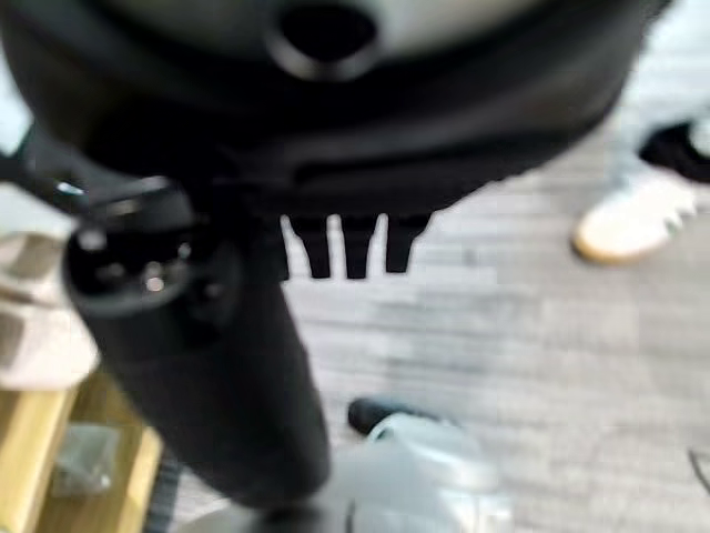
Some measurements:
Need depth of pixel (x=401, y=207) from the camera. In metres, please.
~0.072 metres
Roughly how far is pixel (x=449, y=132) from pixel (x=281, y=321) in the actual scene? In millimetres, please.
~55 millimetres
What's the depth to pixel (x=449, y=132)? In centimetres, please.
~5.3 centimetres
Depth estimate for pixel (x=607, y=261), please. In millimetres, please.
~548 millimetres
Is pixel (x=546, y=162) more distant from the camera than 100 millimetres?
No
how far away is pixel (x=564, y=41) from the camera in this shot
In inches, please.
~1.7 inches
